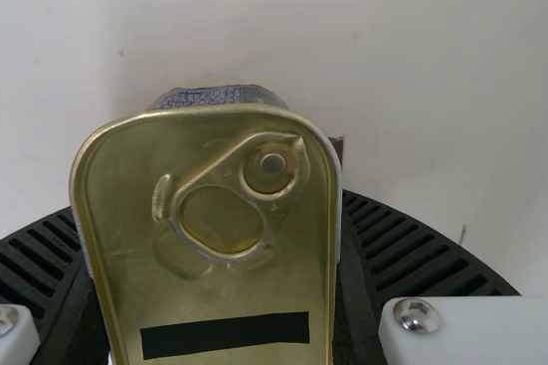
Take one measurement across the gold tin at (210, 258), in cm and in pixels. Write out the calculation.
Physical size: about 5.3 cm
Edge pixels: (86, 258), (336, 258)
Apparent size = 336 - 86 = 250 px
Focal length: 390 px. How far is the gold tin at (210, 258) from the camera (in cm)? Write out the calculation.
Depth = focal length * physical size / apparent size = 390 * 5.3 / 250 = 8.3 cm
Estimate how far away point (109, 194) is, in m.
0.078
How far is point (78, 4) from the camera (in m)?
0.117
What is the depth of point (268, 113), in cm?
7.6
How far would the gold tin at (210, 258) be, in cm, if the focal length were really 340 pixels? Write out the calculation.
Depth = focal length * physical size / apparent size = 340 * 5.3 / 250 = 7.2 cm
